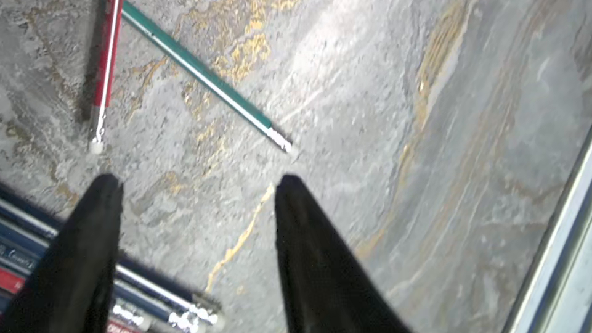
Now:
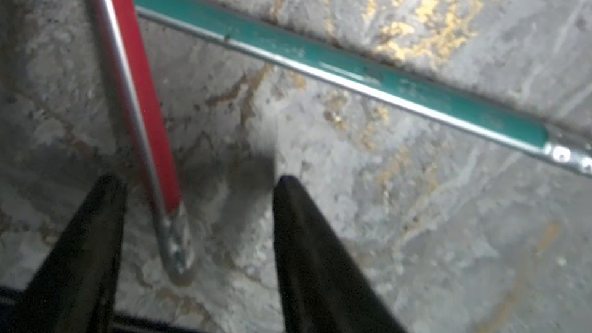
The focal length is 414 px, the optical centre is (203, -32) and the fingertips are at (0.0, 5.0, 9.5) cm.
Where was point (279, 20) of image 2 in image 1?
[175, 38]
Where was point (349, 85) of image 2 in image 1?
[200, 77]
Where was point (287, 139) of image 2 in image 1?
[161, 102]
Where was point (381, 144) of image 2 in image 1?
[203, 117]
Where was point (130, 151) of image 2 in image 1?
[83, 84]
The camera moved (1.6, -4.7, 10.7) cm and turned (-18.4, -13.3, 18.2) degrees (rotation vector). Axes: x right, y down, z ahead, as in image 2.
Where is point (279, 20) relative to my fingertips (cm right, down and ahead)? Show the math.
Match in image 1: (175, 38)
Lens distortion: small
Corrected for the turn = (175, 38) rotated by (18.4, 13.3, -18.2) degrees = (273, -105)
Disparity in y = -105 - 20 = -125 px
Pixels from centre = -105 - (-32) = -73 px
Depth = (focal length * move down - pixels from centre * move ahead) / disparity = (414 * (-4.7) - (-73) * 10.7) / (-125) = (-1945.8 - (-781.1)) / (-125) = -1164.7 / (-125) = 9.3 cm
Right of the camera = (x - centre x) * depth / focal length = (279 - 203) * 9.3 / 414 = 1.7 cm
Down from the camera = (y - centre y) * depth / focal length = (20 - (-32)) * 9.3 / 414 = 1.2 cm
Offset = (right, down, depth) - fingertips = (1.7, 1.2, 9.3) - (0.0, 5.0, 9.5) = (1.7, -3.8, -0.2) cm
Would the fingertips close on that exact spot? no
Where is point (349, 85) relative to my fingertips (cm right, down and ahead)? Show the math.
Match in image 1: (200, 77)
Lens distortion: small
Corrected for the turn = (200, 77) rotated by (18.4, 13.3, -18.2) degrees = (309, -75)
Disparity in y = -75 - 85 = -160 px
Pixels from centre = -75 - (-32) = -43 px
Depth = (focal length * move down - pixels from centre * move ahead) / disparity = (414 * (-4.7) - (-43) * 10.7) / (-160) = (-1945.8 - (-460.1)) / (-160) = -1485.7 / (-160) = 9.3 cm
Right of the camera = (x - centre x) * depth / focal length = (349 - 203) * 9.3 / 414 = 3.3 cm
Down from the camera = (y - centre y) * depth / focal length = (85 - (-32)) * 9.3 / 414 = 2.6 cm
Offset = (right, down, depth) - fingertips = (3.3, 2.6, 9.3) - (0.0, 5.0, 9.5) = (3.3, -2.4, -0.2) cm
Would the fingertips close on that exact spot? no
